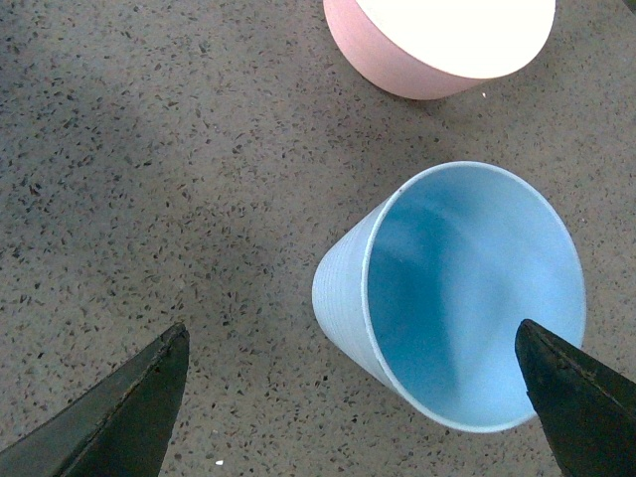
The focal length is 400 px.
Compare the point at (82, 359) with the point at (562, 196): which one is closer to the camera? The point at (82, 359).
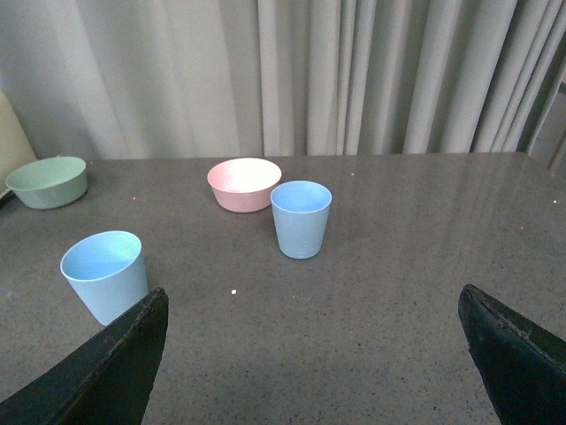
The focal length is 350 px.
Compare the point at (9, 129) with the point at (254, 275): which one is closer to the camera? The point at (254, 275).
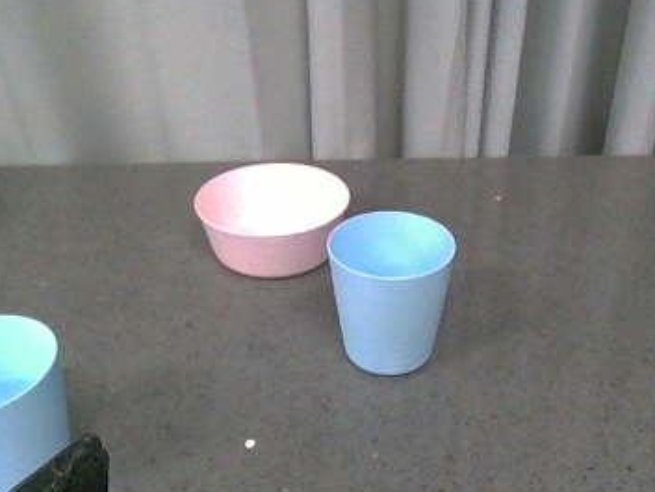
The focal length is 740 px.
Compare the point at (585, 8) with the point at (514, 439): which one is closer to the camera? The point at (514, 439).
